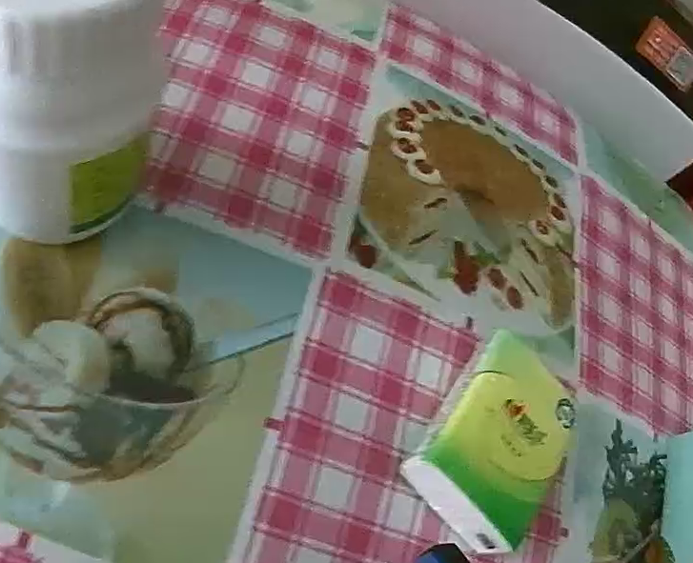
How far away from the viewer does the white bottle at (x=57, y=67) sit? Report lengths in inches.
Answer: 4.1 in.
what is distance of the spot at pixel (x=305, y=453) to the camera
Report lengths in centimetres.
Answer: 17.8 cm.
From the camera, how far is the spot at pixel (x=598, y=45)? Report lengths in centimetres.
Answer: 33.2 cm.
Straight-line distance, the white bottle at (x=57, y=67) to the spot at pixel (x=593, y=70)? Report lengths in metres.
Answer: 0.342 m.
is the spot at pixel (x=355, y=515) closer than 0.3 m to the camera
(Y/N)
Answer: Y.
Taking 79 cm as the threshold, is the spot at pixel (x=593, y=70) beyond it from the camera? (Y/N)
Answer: N.
